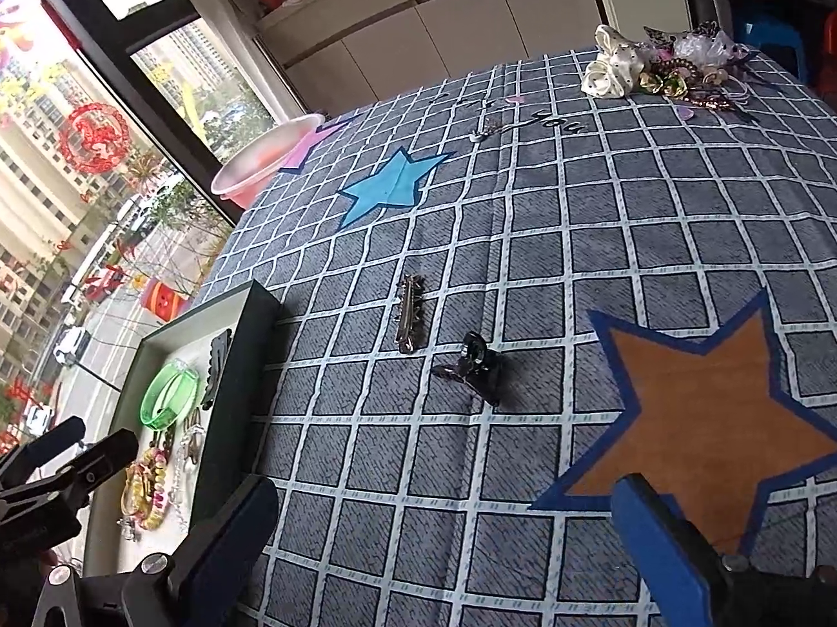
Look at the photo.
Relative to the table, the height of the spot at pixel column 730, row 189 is 0 centimetres.
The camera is 17 centimetres above the table.
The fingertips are 5 centimetres off the table.
